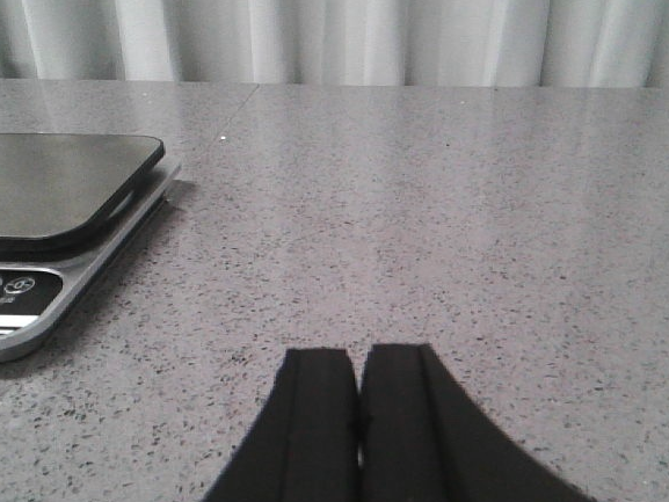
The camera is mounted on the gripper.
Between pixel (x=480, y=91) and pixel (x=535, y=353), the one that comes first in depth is pixel (x=535, y=353).
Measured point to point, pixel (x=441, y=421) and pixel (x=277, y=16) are sixty-three centimetres apart.
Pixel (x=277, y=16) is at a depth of sixty-four centimetres.
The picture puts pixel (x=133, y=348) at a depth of twenty-five centimetres.
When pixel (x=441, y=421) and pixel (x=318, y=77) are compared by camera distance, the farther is pixel (x=318, y=77).
